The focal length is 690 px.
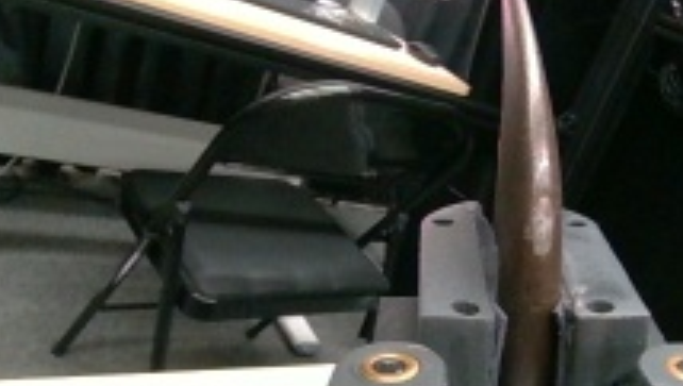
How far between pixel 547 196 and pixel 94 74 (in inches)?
76.75

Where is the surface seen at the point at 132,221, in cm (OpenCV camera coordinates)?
(-33.6, 5.1, 120.6)

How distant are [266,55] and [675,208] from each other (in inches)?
32.57

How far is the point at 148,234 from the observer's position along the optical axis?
1.117 metres

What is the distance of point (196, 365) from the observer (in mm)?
1491

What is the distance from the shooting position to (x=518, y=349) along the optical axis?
8.6cm

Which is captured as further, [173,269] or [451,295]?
[173,269]

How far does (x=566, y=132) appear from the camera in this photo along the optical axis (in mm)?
1403

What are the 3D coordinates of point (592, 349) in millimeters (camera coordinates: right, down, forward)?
(30, 19, 79)

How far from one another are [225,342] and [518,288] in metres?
1.571

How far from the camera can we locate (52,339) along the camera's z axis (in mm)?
1451

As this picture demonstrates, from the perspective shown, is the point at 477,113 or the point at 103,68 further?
the point at 103,68

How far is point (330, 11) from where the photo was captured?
1581 millimetres

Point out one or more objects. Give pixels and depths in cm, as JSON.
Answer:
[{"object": "thin dark brown utensil", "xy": [525, 154], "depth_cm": 8.6}]

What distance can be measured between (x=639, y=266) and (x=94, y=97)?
141.8 centimetres

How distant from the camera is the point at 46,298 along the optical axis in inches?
61.94

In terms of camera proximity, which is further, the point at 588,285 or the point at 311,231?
the point at 311,231

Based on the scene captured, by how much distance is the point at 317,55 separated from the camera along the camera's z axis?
1172 mm
